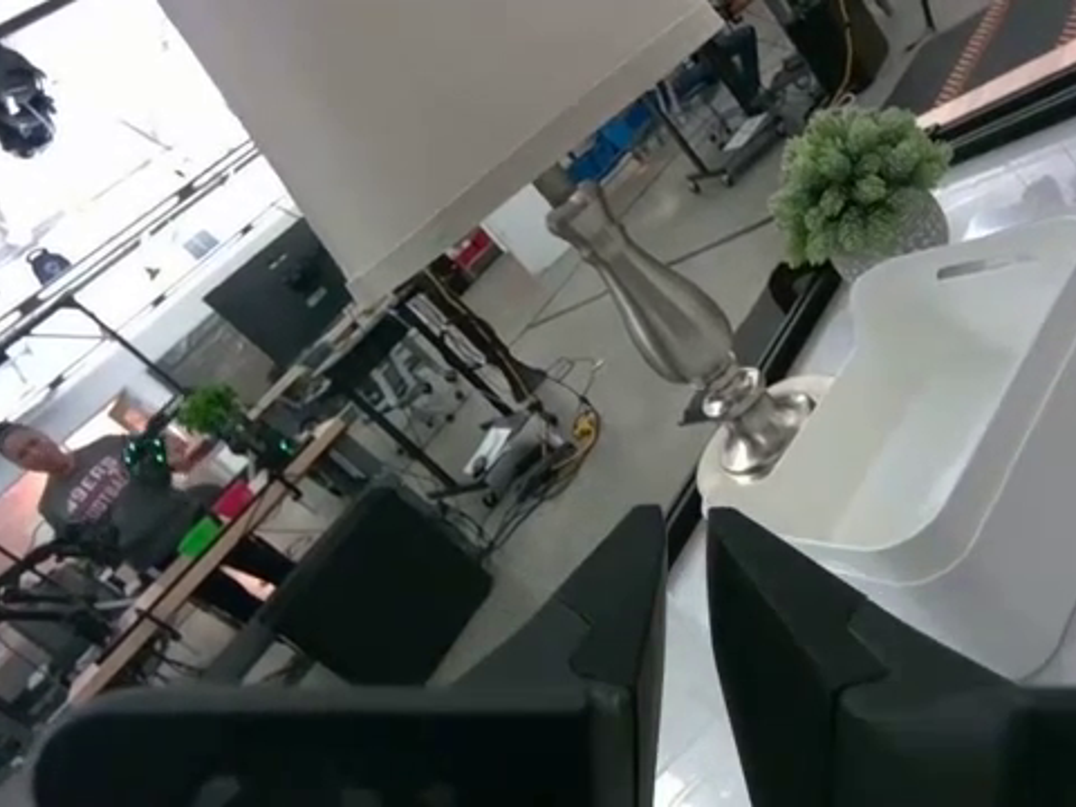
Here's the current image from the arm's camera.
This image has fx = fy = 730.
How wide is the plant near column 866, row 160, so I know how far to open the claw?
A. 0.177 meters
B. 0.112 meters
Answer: B. 0.112 meters
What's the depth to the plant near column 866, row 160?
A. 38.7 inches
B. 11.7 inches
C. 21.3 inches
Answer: C. 21.3 inches
